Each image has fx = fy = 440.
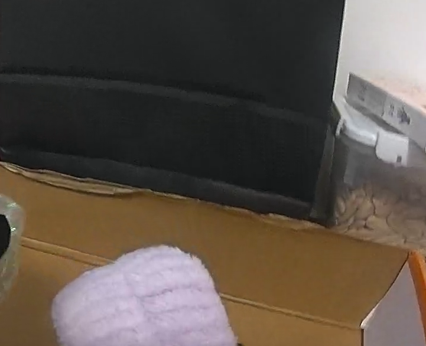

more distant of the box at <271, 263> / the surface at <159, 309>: box at <271, 263>
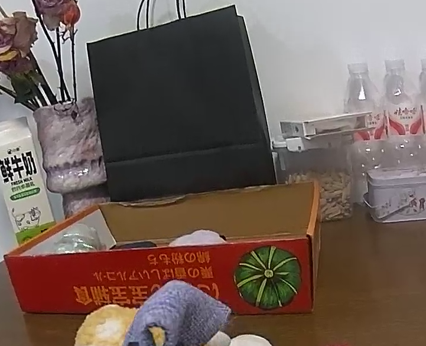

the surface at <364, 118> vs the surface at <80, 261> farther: surface at <364, 118>
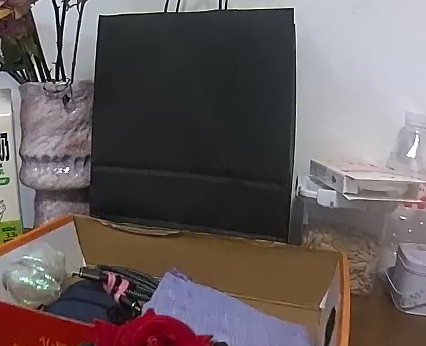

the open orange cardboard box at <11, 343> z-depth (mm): 293
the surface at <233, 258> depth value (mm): 473
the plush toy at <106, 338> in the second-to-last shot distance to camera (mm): 265
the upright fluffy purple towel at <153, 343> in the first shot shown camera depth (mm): 105
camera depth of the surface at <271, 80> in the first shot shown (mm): 278
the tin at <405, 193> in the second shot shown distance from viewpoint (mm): 567
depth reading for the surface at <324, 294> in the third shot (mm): 451
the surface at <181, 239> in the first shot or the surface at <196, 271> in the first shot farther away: surface at <181, 239> in the first shot
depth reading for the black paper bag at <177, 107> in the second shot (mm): 648
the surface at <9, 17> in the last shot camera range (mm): 458
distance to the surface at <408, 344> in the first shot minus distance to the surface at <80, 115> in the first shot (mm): -116
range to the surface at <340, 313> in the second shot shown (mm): 360
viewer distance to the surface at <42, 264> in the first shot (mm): 297
